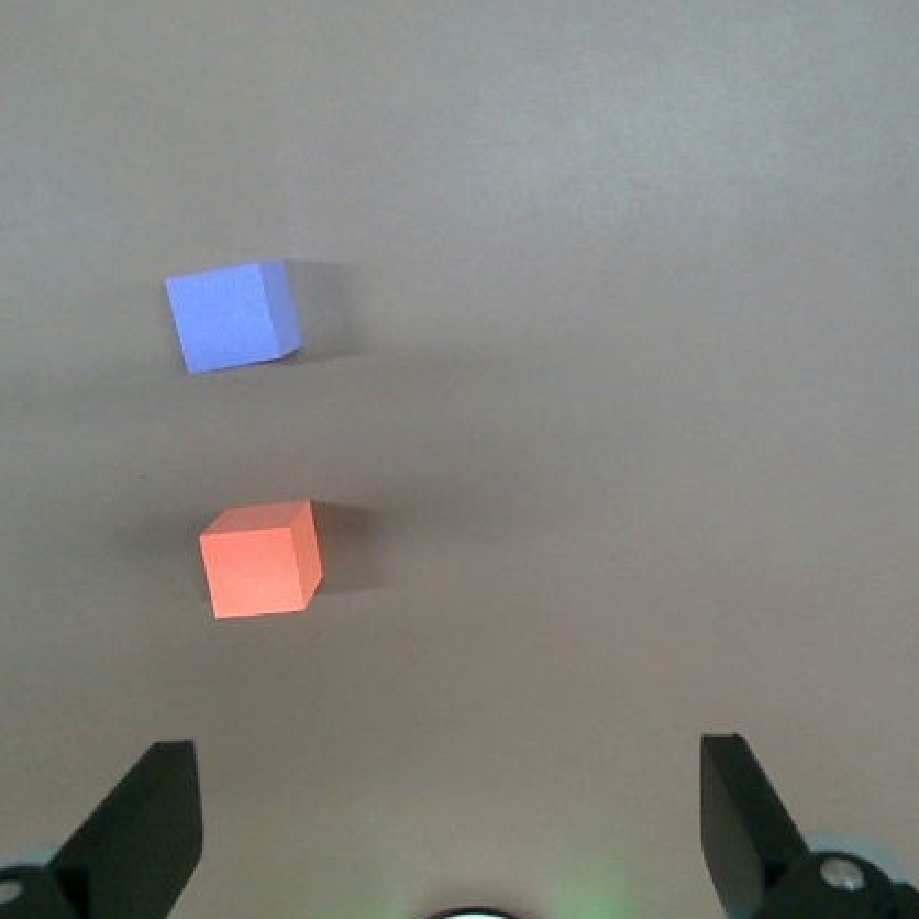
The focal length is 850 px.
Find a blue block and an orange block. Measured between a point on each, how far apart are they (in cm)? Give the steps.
Blue block: at (234, 315), depth: about 52.1 cm
Orange block: at (260, 548), depth: about 57.1 cm
Gap in the image plane: about 14.9 cm
Depth gap = 57.1 - 52.1 = 5.0 cm
Straight-line distance = sqrt(gap in the image plane^2 + depth gap^2) = sqrt(14.9^2 + 5.0^2) = 15.7 cm
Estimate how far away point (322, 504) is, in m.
0.620
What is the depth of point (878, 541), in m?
0.623
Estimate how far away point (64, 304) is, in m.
0.585
